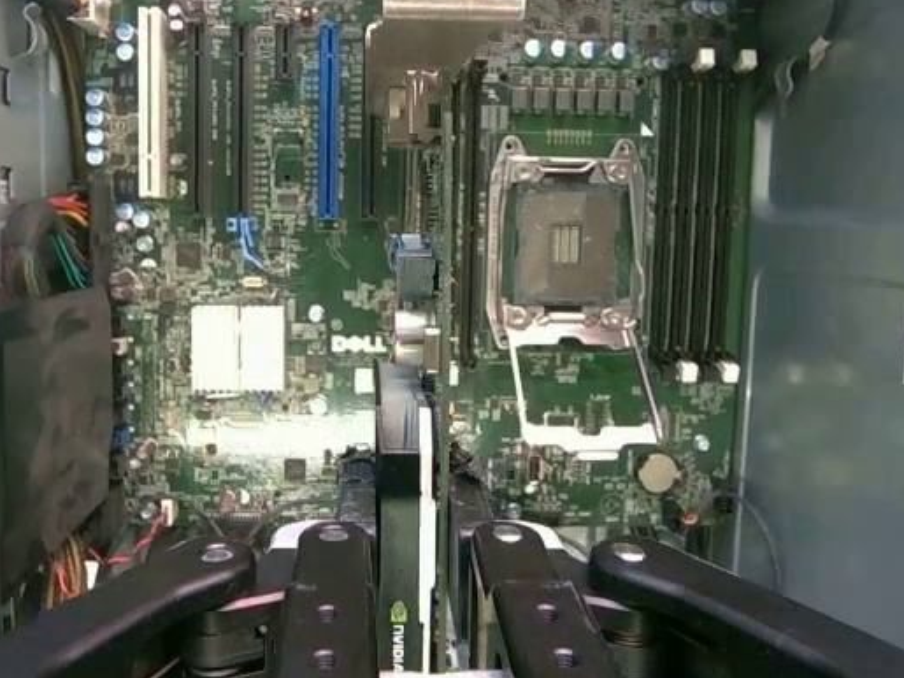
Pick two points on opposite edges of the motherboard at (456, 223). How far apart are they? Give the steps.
Real span ≈ 30.3 cm
Edge pixels: (114, 223), (743, 223)
Span in the image = 743 − 114 = 629 px
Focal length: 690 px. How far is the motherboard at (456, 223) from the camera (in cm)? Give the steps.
Depth = focal length × real span ÷ span in the image = 690 × 30.3 ÷ 629 = 33.2 cm
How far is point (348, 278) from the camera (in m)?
0.334
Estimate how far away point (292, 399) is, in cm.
33.8
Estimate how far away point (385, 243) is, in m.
0.334
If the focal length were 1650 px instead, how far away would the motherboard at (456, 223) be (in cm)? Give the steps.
Depth = focal length × real span ÷ span in the image = 1650 × 30.3 ÷ 629 = 79.5 cm
